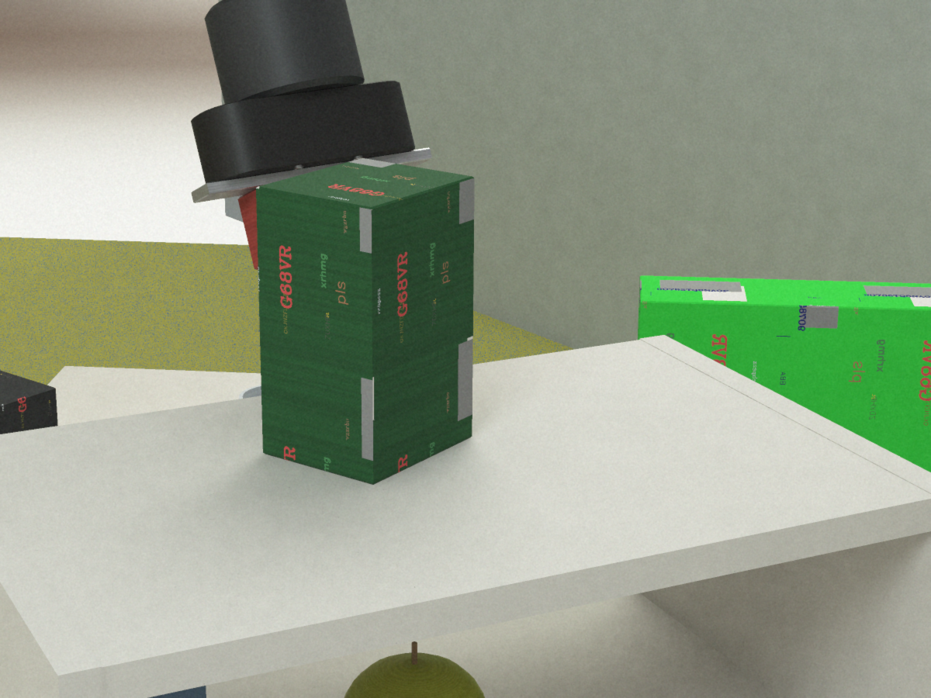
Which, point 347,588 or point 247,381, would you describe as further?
point 247,381

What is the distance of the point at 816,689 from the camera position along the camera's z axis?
937mm

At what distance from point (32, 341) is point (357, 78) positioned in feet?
13.989

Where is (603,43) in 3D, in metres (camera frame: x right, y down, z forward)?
(0.341, -0.752, 4.760)

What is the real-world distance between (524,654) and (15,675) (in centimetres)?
33.9

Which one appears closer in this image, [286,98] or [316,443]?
[316,443]

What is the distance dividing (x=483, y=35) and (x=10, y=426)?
13.103 ft

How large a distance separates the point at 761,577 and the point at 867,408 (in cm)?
22.2

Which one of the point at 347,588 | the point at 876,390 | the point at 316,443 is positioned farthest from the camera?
the point at 876,390

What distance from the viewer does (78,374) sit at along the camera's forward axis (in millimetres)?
1942

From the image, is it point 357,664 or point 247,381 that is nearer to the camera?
point 357,664

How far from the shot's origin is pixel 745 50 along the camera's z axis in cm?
438.1

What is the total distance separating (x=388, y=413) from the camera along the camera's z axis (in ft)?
2.762

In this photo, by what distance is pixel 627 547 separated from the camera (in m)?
0.781

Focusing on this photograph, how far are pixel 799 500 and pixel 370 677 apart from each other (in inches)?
8.07

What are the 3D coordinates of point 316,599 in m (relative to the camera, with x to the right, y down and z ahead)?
(-0.056, 0.095, 0.733)

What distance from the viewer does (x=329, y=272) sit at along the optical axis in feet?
2.714

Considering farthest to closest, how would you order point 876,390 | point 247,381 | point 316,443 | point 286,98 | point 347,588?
point 247,381, point 876,390, point 286,98, point 316,443, point 347,588

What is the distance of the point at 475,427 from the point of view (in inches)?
35.97

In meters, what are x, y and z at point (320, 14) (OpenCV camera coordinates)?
(-0.072, -0.167, 0.961)

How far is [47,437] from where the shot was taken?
2.941ft

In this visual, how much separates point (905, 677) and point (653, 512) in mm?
153

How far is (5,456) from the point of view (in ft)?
2.865
